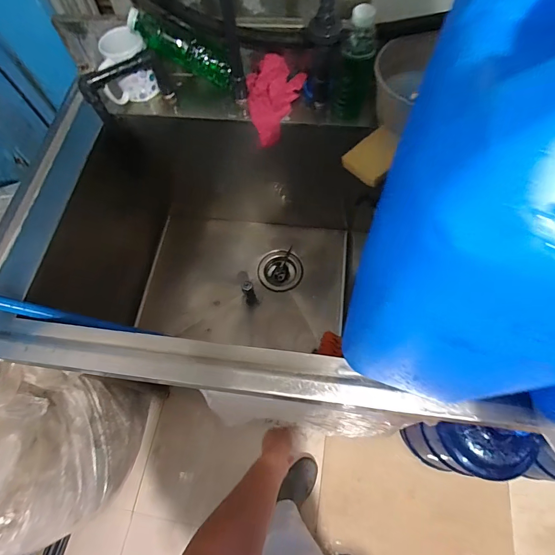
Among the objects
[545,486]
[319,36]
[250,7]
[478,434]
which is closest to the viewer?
[319,36]

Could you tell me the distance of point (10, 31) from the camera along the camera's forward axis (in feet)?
2.41

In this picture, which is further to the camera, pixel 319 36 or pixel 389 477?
pixel 389 477

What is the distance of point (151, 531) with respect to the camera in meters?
1.20

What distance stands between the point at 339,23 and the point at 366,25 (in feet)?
0.20

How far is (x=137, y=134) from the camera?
76.5 cm

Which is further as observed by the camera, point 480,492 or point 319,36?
point 480,492

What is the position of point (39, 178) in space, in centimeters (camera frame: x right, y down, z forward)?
(-43.3, -18.0, 63.8)

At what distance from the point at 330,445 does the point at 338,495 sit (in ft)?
0.49

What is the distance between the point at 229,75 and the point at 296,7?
0.23m

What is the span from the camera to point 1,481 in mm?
608

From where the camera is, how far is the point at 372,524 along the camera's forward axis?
1115 millimetres

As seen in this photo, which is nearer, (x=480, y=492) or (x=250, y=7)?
(x=250, y=7)

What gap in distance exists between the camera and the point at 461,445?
0.88 meters

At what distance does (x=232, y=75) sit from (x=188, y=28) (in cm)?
10.8

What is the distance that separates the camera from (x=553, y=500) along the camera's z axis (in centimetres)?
107.3

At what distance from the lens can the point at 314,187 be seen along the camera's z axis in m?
1.00

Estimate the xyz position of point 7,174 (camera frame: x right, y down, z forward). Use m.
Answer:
(-0.612, -0.234, 0.794)

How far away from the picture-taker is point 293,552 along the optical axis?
0.72m

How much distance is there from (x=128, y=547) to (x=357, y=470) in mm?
783

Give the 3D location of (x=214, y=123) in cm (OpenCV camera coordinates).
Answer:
(-15.6, -37.9, 86.2)

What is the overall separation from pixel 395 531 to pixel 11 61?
1.62 meters

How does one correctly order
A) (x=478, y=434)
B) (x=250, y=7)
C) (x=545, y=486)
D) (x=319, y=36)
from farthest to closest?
(x=545, y=486), (x=478, y=434), (x=250, y=7), (x=319, y=36)
